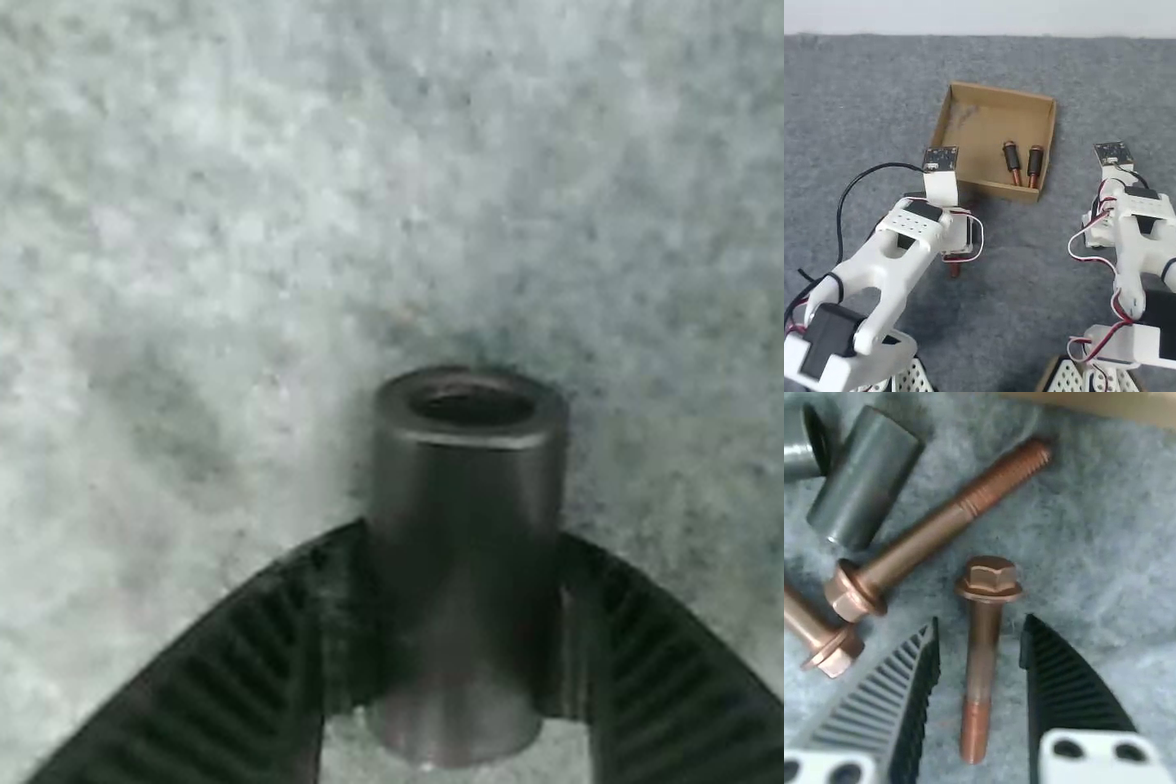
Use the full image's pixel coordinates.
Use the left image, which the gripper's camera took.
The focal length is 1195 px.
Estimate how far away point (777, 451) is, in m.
0.118
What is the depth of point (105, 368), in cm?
11.6
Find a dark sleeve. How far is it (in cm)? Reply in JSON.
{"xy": [468, 452], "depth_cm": 10.2}
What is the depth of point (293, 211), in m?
0.111
